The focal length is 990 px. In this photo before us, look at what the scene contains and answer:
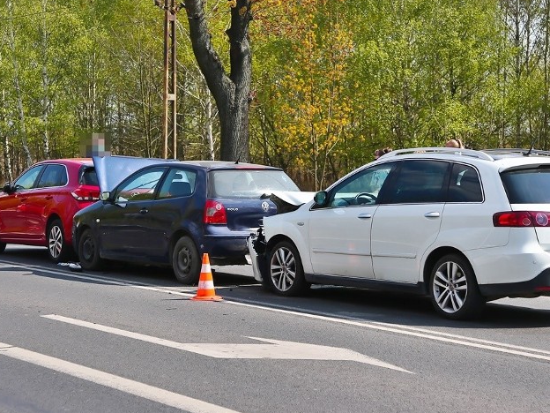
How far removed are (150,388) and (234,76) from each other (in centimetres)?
1585

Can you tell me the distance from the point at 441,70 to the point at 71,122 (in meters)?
22.3

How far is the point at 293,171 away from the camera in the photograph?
51917 mm

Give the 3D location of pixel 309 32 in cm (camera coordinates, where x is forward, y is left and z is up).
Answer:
(4001, -140, 702)

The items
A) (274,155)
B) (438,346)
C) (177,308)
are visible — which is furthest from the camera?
(274,155)

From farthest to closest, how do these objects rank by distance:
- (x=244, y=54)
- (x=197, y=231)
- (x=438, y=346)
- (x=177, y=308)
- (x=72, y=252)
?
1. (x=244, y=54)
2. (x=72, y=252)
3. (x=197, y=231)
4. (x=177, y=308)
5. (x=438, y=346)

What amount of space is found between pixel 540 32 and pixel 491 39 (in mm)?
6022

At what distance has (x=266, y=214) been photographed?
13128 millimetres

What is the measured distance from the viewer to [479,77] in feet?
135

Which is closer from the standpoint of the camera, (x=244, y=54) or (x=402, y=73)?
(x=244, y=54)

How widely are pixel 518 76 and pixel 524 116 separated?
2.33 m

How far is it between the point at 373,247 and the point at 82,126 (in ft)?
173

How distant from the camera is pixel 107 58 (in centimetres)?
5504

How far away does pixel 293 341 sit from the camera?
27.8 feet

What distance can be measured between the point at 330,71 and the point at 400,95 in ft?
10.5

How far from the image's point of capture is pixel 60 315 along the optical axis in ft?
32.7

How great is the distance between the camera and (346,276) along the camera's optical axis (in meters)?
10.7

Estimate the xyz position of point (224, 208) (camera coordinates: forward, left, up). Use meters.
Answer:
(12.82, 0.65, -0.03)

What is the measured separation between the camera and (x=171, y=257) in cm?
1331

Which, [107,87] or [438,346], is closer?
[438,346]

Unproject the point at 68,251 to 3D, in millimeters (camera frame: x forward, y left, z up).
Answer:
(16021, 3326, -716)

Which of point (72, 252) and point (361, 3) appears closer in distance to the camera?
point (72, 252)

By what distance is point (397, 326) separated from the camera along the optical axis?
30.6 feet
